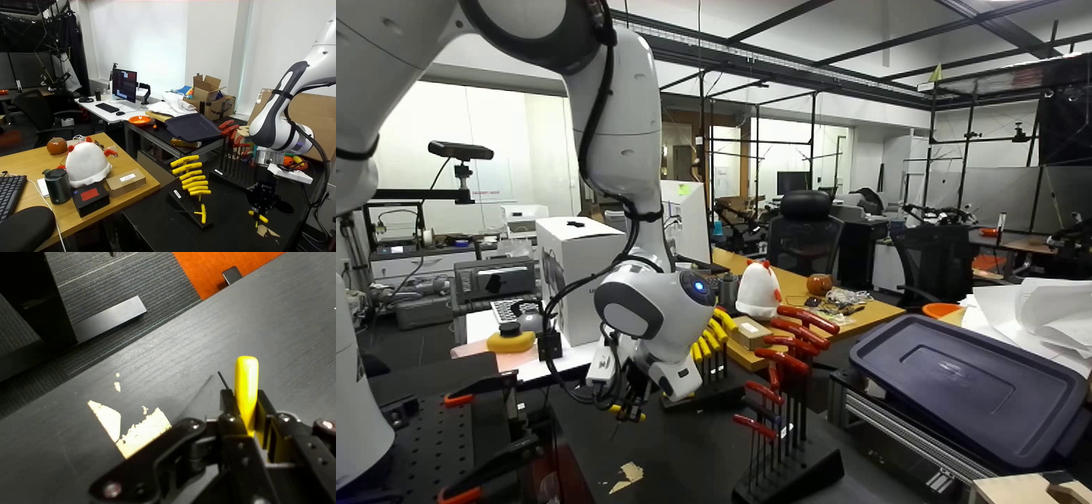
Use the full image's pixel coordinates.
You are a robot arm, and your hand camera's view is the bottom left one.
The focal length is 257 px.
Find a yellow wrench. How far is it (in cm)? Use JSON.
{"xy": [247, 374], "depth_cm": 15.0}
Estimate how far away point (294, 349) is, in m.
0.305
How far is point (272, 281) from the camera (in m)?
0.306
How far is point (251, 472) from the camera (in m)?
0.083
